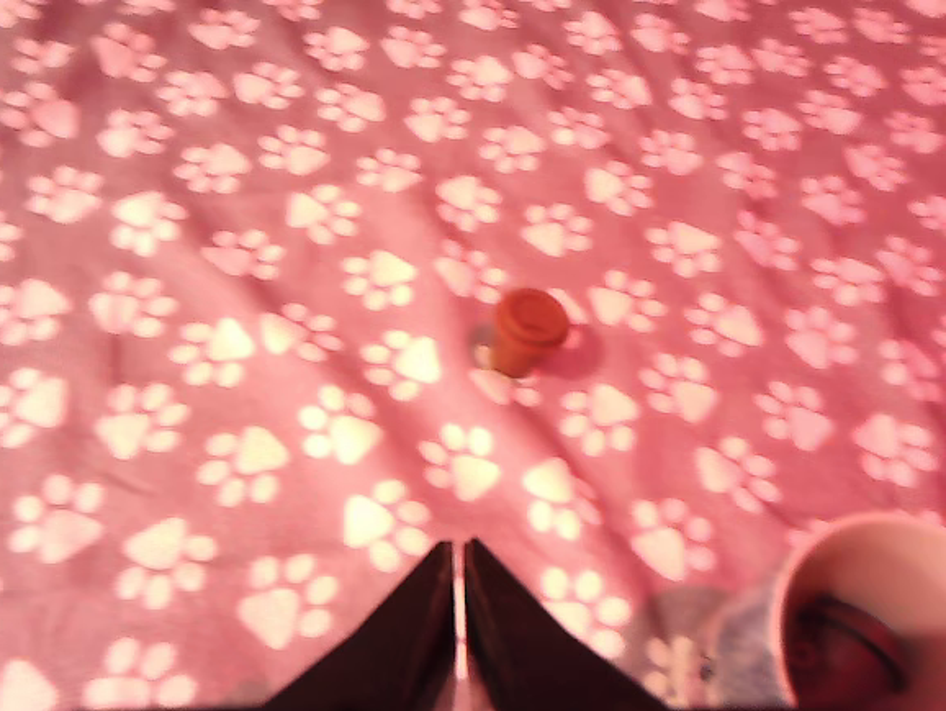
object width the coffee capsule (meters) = 0.035
